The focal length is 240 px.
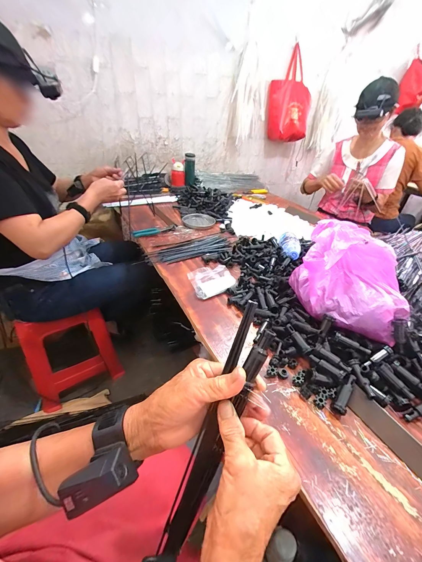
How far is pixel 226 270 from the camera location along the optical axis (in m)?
0.67

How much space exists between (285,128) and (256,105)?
0.22 m

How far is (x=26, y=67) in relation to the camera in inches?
26.17

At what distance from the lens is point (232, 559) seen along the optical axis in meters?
0.18

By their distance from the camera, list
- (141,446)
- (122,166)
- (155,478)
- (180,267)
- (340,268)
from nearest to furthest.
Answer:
(141,446), (155,478), (340,268), (180,267), (122,166)

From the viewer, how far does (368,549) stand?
279 millimetres

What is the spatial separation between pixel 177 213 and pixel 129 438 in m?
0.98

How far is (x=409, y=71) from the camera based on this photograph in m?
1.73

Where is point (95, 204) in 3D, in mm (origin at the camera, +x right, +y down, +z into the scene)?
(-372, -247, 788)

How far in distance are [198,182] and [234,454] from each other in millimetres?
1451

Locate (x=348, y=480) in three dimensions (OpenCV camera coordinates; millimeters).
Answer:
(184, 268, 330)

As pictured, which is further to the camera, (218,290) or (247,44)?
(247,44)

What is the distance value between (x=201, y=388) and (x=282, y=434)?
21.1 cm

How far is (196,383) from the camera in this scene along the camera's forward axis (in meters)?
0.26

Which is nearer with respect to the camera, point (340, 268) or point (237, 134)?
point (340, 268)

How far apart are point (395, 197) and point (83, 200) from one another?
1733mm

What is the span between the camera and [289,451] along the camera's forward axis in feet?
1.16

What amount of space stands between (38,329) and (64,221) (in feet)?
1.52

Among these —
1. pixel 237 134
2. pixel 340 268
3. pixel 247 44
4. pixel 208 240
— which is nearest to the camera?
pixel 340 268

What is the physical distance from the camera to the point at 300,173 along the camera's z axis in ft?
6.15

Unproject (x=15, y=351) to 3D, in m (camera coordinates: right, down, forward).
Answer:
(-1.086, 0.395, 1.363)

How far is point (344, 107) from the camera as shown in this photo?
1593 millimetres

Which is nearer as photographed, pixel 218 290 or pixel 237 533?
pixel 237 533
